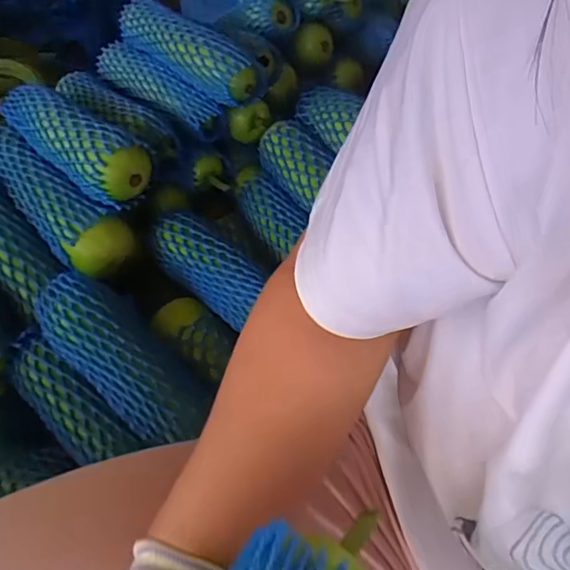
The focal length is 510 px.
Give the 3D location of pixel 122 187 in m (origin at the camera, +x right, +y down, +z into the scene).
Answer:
(-0.174, -0.105, 0.559)

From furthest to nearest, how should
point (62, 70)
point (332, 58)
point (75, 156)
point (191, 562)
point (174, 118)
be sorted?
point (62, 70) > point (332, 58) > point (174, 118) > point (75, 156) > point (191, 562)

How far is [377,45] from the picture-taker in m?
0.76

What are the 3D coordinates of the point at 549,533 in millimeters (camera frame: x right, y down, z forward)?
(111, 104, 212)

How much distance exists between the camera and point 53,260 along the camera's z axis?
0.57 meters

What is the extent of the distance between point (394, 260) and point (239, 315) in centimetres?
31.6

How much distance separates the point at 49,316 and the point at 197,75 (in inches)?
12.60

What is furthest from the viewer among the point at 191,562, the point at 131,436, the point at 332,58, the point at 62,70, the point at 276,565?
the point at 62,70

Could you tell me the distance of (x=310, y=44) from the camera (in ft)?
2.40

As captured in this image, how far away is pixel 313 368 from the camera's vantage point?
0.27m

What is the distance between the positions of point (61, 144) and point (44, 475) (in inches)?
13.22

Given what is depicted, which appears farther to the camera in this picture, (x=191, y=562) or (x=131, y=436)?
(x=131, y=436)

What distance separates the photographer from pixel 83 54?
1.34 meters

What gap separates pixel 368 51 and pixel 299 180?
316 mm

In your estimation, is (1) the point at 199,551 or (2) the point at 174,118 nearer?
(1) the point at 199,551

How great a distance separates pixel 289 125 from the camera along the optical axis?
0.63 m

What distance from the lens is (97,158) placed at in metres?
0.53

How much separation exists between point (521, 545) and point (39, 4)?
1.56 meters

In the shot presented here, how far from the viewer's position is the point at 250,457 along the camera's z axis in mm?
263

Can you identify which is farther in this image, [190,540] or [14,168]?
[14,168]

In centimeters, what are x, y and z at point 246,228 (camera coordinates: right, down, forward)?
(-4.7, -7.0, 63.6)

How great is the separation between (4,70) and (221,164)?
727 mm

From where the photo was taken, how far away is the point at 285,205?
59.8 cm
